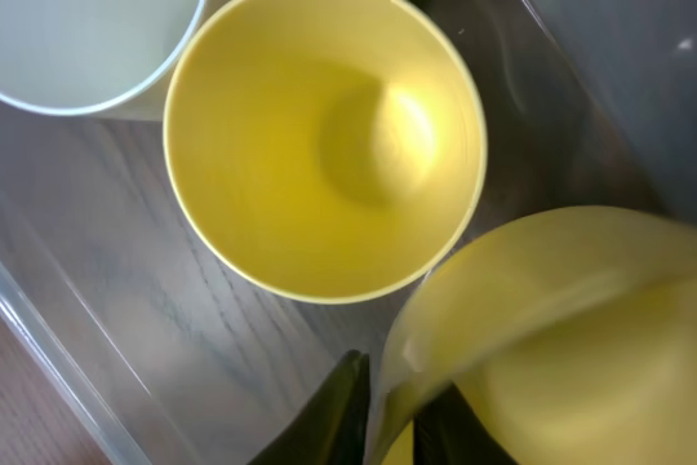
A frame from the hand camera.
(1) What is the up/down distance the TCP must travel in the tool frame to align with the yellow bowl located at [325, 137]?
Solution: Up by 3.4cm
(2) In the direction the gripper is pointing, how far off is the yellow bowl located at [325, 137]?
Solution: Around 10.3cm
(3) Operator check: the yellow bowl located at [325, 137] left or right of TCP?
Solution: Left
